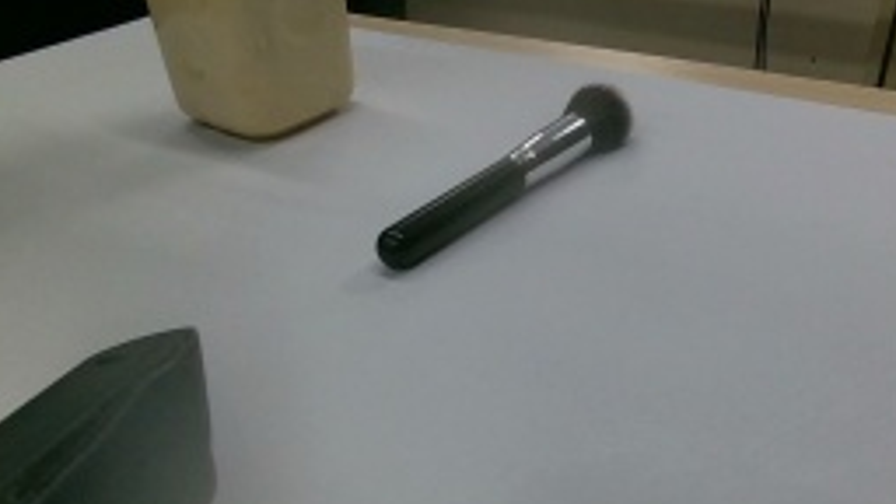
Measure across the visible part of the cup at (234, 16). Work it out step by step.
Real size ≈ 9.9 cm
Edges: (154, 28), (344, 0)
Size in the image = √((344 - 154)² + (28 - 0)²) = 192 px
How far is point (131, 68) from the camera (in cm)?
52.2
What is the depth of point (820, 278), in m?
0.28
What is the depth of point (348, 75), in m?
0.42
